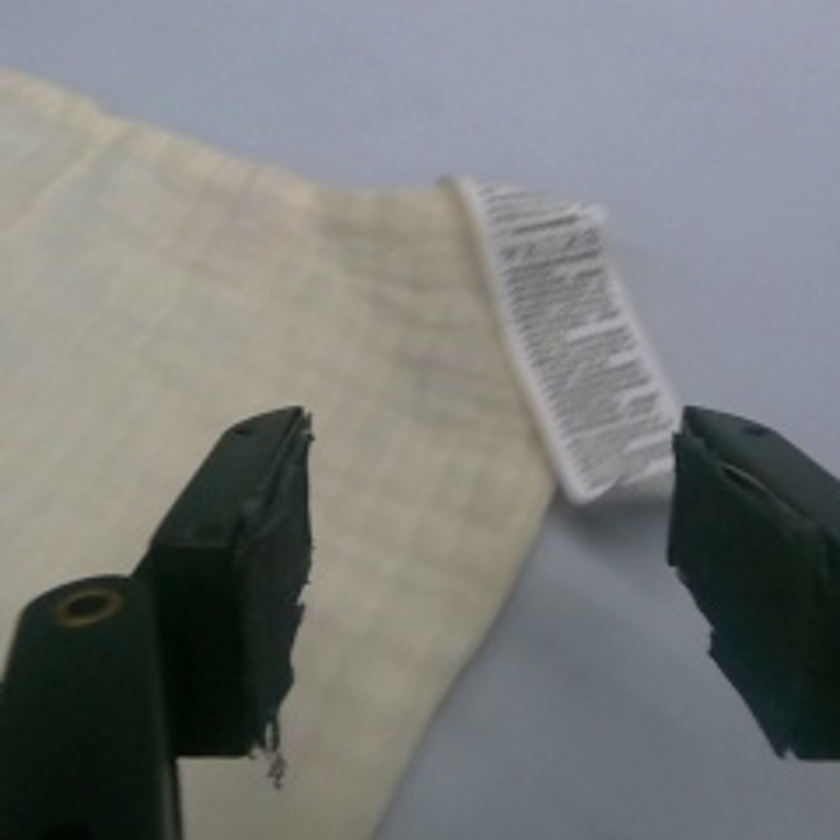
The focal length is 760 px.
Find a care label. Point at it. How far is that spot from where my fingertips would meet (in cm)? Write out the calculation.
Where the fingertips would meet: pixel (486, 463), depth ≈ 11.2 cm
Care label: pixel (579, 341), depth ≈ 17.0 cm
Ahead = object depth - fingertip depth = 17.0 - 11.2 = 5.8 cm
Right of the fingertips ≈ 2.5 cm
Down from the fingertips ≈ -2.4 cm
Total distance = √(ahead² + right² + down²) = √(5.8² + 2.5² + (-2.4)²) = 6.8 cm
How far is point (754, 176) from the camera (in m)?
0.195
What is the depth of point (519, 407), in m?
0.162
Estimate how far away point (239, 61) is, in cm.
22.2
